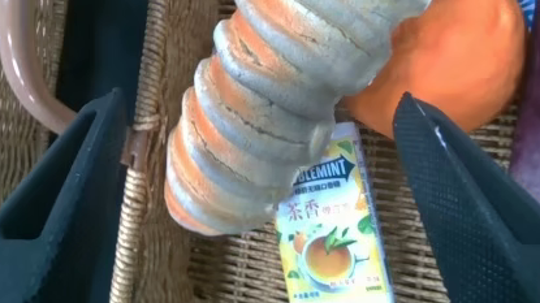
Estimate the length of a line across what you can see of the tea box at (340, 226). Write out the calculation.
Actual span ≈ 4.0 cm
Edges: (278, 239), (376, 219)
Span in pixels = √((376 - 278)² + (239 - 219)²) = 100 px
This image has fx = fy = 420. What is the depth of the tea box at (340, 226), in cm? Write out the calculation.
Depth = focal length × actual span / span in pixels = 420 × 4.0 / 100 = 16.8 cm
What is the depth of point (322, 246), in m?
0.171
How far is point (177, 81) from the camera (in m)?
0.198
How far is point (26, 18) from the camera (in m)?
0.139
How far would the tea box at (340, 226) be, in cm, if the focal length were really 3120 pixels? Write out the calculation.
Depth = focal length × actual span / span in pixels = 3120 × 4.0 / 100 = 124.8 cm
